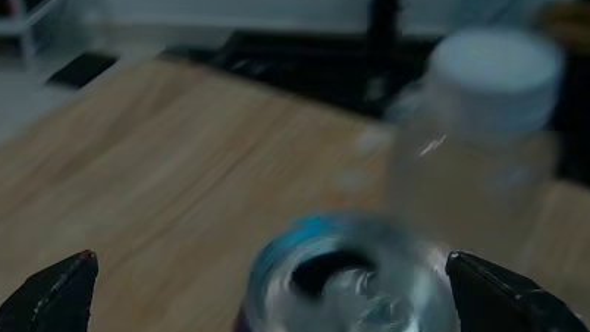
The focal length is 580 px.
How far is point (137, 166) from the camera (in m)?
0.35
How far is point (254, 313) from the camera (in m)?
0.14
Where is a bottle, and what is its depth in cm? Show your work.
Position in the image: (471, 160)
Endpoints: (404, 118), (555, 160)
Size in the image = sqrt((555 - 404)^2 + (160 - 118)^2) = 157 px
True size ≈ 4.8 cm
Distance = focal length * true size / size in the image = 580 * 4.8 / 157 = 17.7 cm
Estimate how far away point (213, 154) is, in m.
0.35
